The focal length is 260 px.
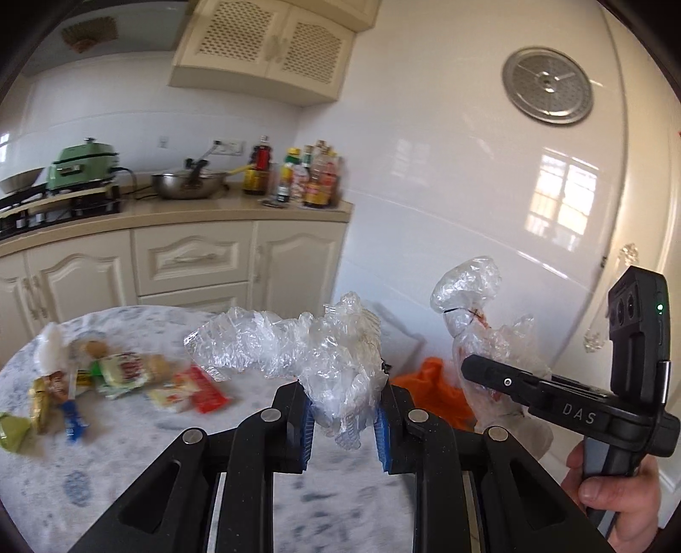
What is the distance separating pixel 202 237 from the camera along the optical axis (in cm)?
75.8

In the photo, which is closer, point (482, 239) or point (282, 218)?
point (482, 239)

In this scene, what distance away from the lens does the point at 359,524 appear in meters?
0.182

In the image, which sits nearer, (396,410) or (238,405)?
(396,410)

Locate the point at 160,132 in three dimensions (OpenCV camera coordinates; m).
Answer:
(-0.839, -0.765, 0.851)

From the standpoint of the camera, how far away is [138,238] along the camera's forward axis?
2.010 feet

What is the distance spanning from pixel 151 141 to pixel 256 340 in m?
1.340

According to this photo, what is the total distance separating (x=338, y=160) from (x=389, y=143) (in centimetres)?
29.4

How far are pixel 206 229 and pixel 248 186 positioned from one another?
1.630 feet

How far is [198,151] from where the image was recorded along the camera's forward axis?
1.026m

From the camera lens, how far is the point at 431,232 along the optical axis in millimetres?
836

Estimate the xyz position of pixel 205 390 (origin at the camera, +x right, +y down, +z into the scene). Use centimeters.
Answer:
(-16.0, 10.7, 27.4)

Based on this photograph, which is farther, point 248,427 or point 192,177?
point 192,177

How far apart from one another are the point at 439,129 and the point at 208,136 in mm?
1038

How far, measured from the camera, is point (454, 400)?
2.524 ft

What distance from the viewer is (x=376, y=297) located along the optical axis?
106.7cm

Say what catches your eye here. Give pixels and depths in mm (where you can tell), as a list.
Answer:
- steel wok (189, 186): 781 mm
- cream kitchen cabinets (191, 258): 766 mm
- round perforated metal plate (546, 84)
- crumpled clear plastic film (307, 354)
- round desk (127, 460)
- green electric cooker (81, 165)

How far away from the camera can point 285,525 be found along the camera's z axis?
17.0 cm
